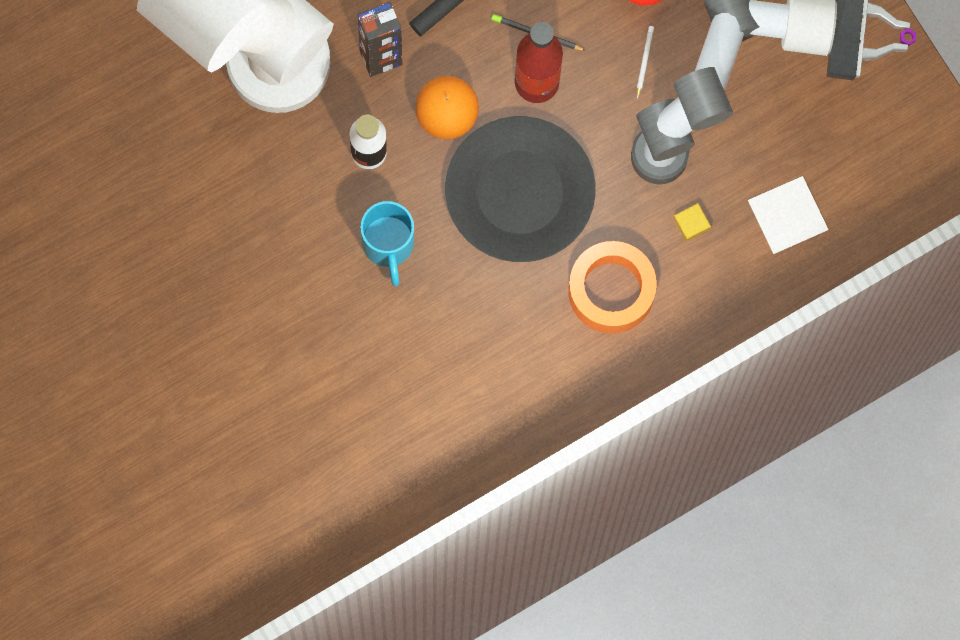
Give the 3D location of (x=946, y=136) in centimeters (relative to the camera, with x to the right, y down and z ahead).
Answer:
(62.2, -24.5, 528.8)

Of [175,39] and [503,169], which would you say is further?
[503,169]

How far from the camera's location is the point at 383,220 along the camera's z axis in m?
5.249

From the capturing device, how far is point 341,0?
5316 mm

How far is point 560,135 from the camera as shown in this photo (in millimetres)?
5261

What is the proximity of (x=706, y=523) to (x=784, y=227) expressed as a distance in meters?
0.843

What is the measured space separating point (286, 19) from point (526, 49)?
0.326 meters

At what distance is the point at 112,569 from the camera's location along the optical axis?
5151mm

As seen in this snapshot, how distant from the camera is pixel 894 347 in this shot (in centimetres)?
555.6

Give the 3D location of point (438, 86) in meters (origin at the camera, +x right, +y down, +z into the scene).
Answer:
(-0.055, -0.307, 5.218)

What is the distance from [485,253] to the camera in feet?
17.139

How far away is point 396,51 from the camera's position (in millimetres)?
5222

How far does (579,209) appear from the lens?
5.245m

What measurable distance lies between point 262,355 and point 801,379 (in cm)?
72.3

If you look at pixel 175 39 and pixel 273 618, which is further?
pixel 273 618

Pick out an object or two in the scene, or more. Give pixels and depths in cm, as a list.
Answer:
- plate (520, 189): 526.1 cm
- tile (788, 215): 525.9 cm

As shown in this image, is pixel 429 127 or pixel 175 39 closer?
pixel 175 39

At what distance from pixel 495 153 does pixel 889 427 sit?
103.1 centimetres
